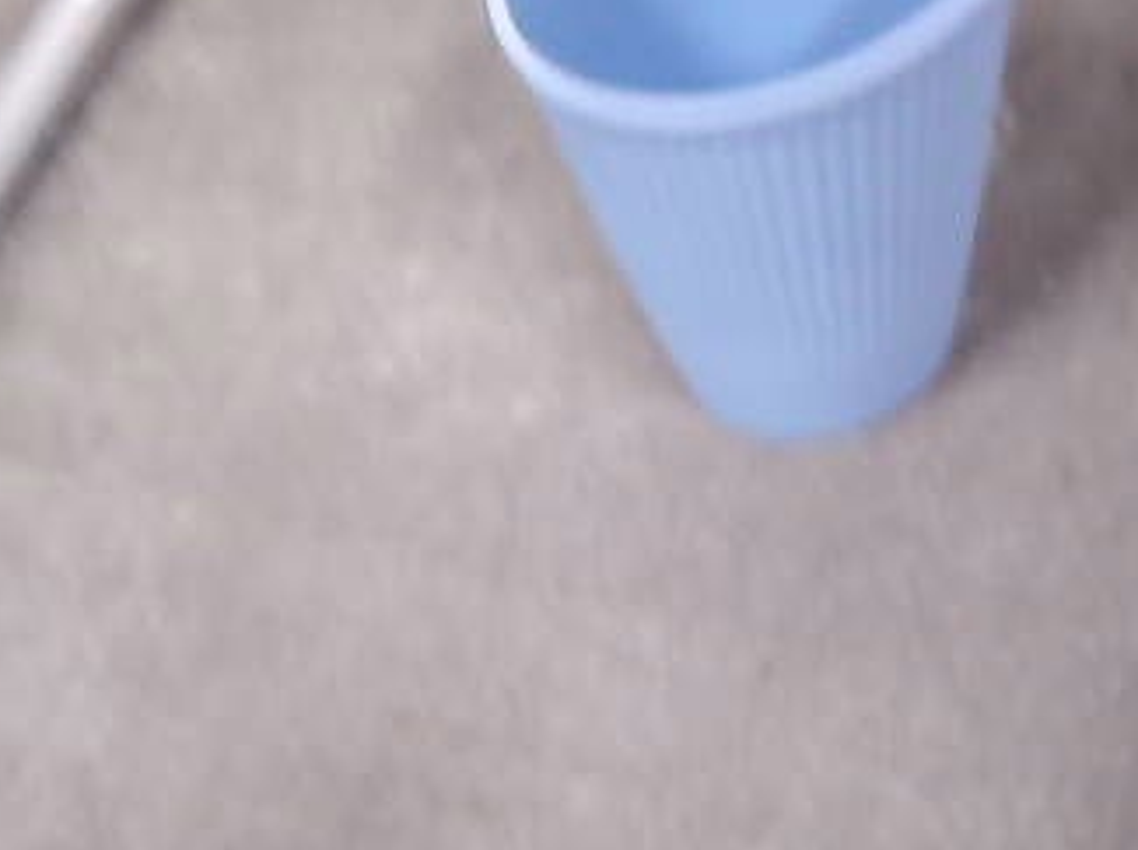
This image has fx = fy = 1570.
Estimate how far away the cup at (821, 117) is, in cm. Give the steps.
Actual span ~ 7.2 cm
Edge pixels: (547, 117), (996, 117)
Span in the image = 996 - 547 = 449 px
Depth = focal length * actual span / span in the image = 1570 * 7.2 / 449 = 25.2 cm
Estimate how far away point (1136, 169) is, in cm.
32.5
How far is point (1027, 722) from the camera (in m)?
0.281
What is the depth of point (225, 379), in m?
0.385
